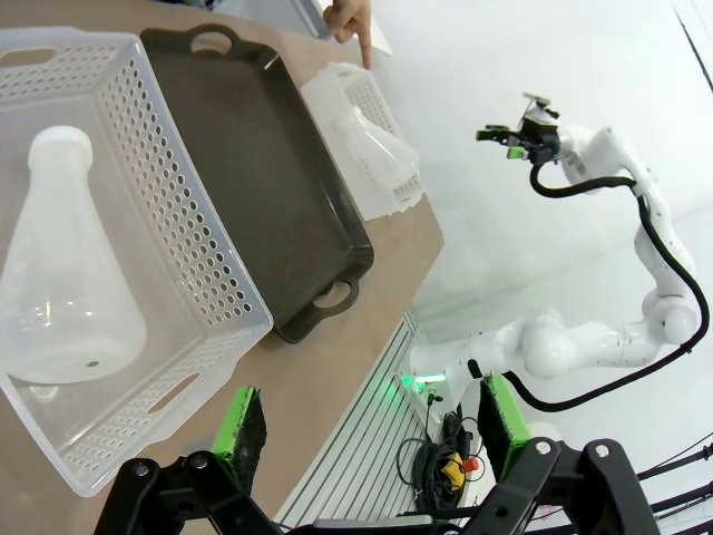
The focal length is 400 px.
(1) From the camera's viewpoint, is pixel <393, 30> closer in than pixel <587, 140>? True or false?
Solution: false
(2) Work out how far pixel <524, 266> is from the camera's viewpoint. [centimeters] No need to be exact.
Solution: 181
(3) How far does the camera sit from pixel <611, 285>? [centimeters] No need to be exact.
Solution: 161
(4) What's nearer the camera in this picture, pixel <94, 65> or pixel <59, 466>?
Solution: pixel <59, 466>
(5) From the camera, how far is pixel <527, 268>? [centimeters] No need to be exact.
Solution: 180
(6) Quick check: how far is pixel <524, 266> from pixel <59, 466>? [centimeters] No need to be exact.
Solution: 192
